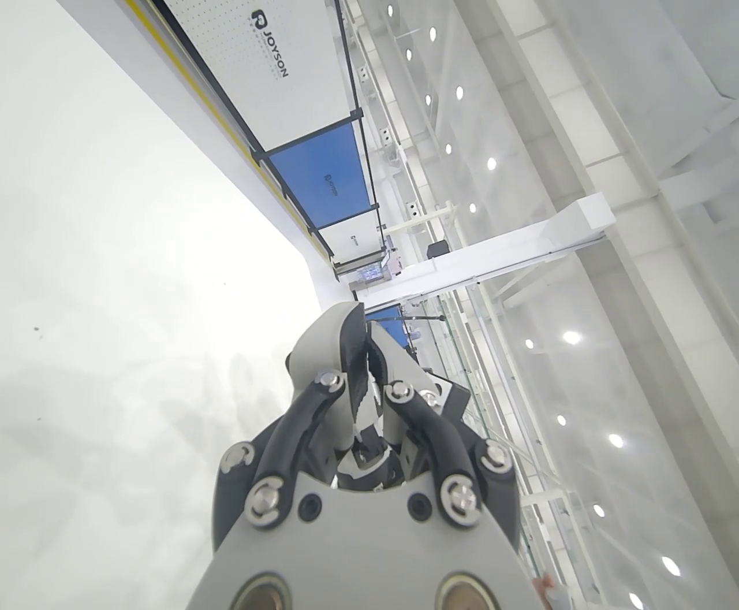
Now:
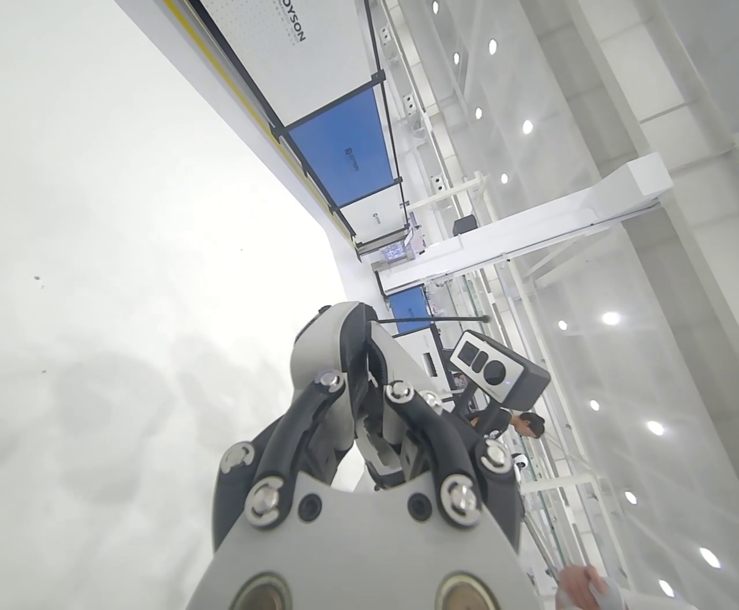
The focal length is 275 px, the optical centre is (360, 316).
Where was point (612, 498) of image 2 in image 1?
[582, 512]
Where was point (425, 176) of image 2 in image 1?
[401, 202]
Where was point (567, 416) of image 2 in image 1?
[537, 431]
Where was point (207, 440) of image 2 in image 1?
[195, 458]
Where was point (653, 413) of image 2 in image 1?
[613, 427]
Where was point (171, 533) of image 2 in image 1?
[163, 545]
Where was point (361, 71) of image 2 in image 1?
[340, 106]
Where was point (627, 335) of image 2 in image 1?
[586, 353]
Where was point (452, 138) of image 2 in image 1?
[425, 169]
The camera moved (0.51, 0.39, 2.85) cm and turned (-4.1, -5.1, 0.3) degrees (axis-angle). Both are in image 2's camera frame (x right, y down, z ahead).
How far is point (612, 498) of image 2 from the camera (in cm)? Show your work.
In image 1: (582, 512)
Lens distortion: too large to triangulate
Depth ≈ 325.1 cm
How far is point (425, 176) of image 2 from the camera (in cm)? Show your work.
In image 1: (401, 202)
Lens distortion: small
Without the rotation = (401, 202) rotated by (4.1, 5.1, -0.3) degrees = (428, 176)
Shift in x = 428 − 425 = 3 px, too small to triangulate
Depth ≈ 401.7 cm
